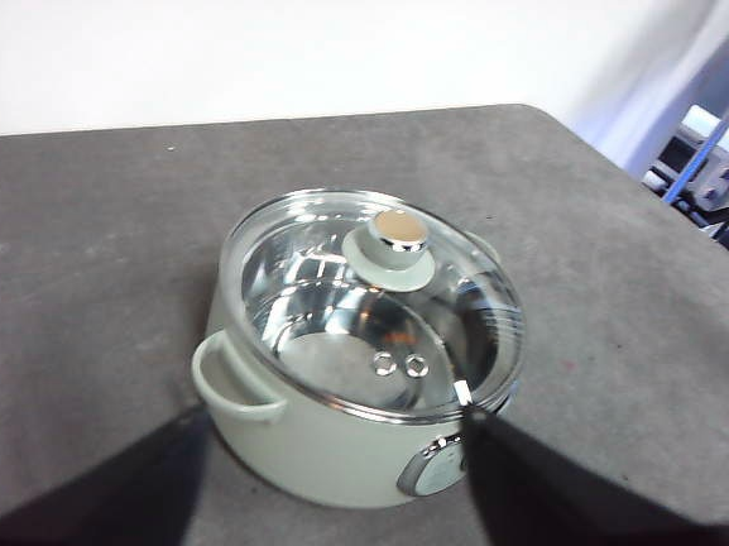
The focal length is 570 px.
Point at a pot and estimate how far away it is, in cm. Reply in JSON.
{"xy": [301, 442], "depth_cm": 37.8}
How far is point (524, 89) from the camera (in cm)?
112.8
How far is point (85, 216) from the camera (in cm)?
62.4
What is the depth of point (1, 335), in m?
0.49
